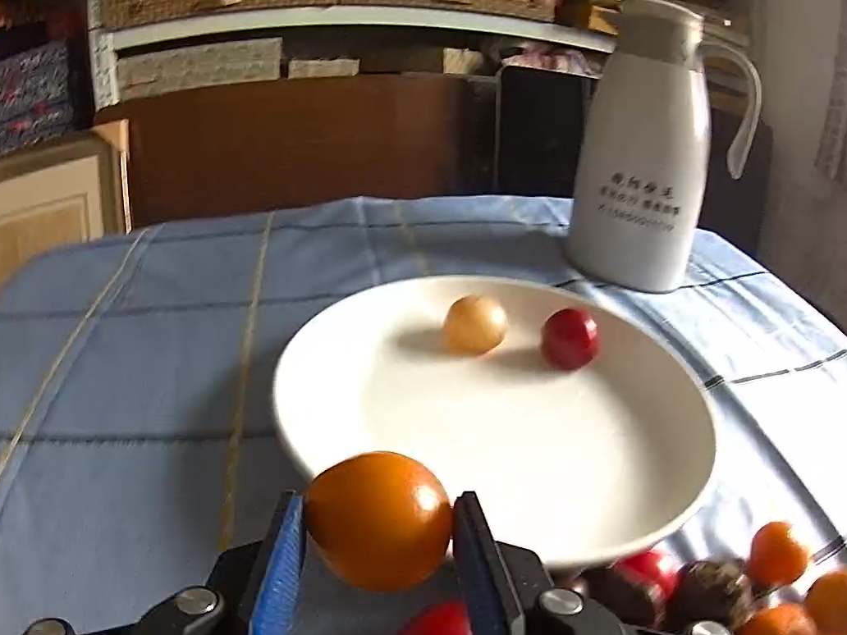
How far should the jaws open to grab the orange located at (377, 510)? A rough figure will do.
The width of the orange located at (377, 510) is 3 cm.
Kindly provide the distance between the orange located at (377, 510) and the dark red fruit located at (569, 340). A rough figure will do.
The orange located at (377, 510) and the dark red fruit located at (569, 340) are 25 cm apart.
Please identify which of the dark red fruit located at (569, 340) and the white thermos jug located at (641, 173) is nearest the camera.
Looking at the dark red fruit located at (569, 340) and the white thermos jug located at (641, 173), what sits nearer the lens is the dark red fruit.
